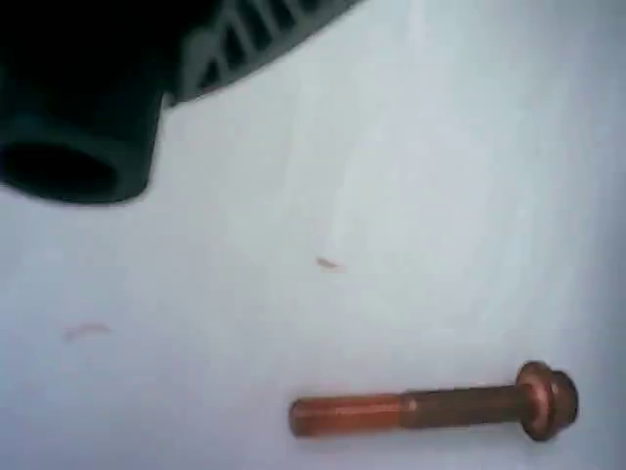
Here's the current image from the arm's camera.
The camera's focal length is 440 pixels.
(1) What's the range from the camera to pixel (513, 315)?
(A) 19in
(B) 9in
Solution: B
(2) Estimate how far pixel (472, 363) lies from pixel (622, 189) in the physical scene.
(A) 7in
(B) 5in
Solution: B
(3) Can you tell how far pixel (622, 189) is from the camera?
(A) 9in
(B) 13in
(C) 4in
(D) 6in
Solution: A
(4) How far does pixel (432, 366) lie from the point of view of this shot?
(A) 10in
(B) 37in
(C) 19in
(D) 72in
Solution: A
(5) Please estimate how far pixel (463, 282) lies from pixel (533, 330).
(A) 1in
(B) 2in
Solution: B
